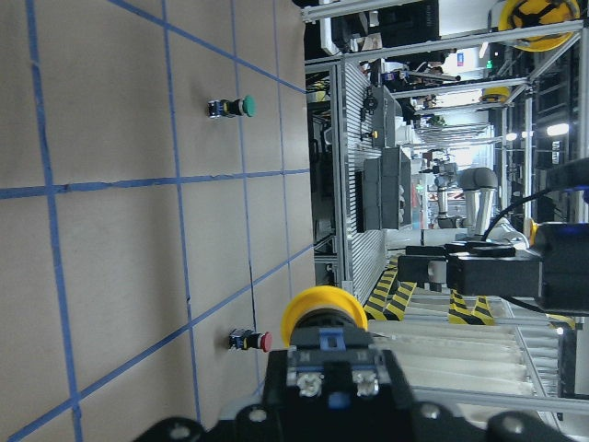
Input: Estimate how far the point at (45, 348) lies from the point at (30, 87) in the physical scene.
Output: roughly 10.9 inches
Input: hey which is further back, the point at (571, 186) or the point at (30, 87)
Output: The point at (30, 87) is further.
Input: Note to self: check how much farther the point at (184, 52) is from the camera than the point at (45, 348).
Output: It's 9.8 inches farther away.
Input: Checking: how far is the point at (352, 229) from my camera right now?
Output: 78.7 inches.
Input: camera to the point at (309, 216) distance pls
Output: I'd say 52.7 inches.
